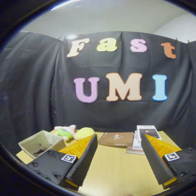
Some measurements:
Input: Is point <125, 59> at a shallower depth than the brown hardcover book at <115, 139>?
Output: no
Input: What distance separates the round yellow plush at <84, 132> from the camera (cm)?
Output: about 62.4 cm
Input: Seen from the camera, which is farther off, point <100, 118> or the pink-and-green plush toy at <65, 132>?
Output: point <100, 118>
